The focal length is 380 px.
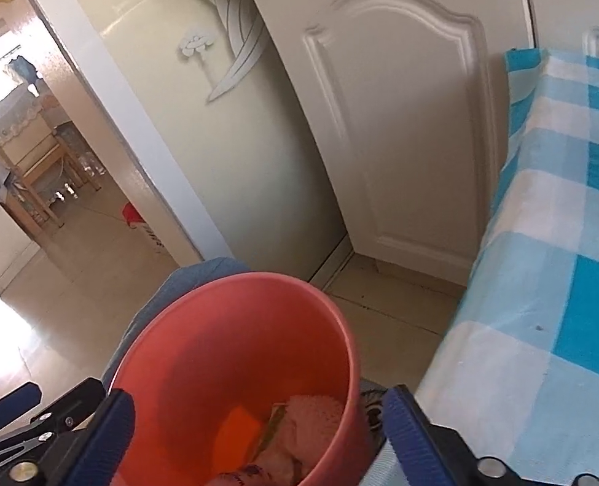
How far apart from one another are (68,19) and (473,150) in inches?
23.11

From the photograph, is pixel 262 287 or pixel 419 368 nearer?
pixel 262 287

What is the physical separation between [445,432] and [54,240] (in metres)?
2.437

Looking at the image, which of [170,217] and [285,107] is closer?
[170,217]

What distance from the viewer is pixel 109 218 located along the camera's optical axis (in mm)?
1834

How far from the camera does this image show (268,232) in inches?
31.22

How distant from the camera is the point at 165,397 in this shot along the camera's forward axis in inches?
12.90

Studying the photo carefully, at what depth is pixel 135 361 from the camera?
301 mm

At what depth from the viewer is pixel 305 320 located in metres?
0.319

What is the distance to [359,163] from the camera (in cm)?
67.4

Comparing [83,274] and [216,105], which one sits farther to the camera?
[83,274]

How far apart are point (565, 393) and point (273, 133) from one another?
70.1 centimetres

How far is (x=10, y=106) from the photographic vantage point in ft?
5.247

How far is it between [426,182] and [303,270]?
0.403 m

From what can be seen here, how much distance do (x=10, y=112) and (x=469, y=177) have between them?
7.451 feet

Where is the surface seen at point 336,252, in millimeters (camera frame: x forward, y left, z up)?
(974, -97, -24)

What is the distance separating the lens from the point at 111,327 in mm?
1178

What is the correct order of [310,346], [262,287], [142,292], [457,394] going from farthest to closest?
1. [142,292]
2. [310,346]
3. [262,287]
4. [457,394]

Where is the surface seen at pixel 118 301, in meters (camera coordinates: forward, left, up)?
(1.273, 0.668, -0.205)

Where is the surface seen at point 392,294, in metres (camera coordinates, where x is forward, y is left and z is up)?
(0.888, -0.225, -0.121)

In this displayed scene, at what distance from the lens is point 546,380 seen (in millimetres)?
111

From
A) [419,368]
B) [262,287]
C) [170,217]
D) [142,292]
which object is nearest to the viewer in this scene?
[262,287]

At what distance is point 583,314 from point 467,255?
57.1 centimetres
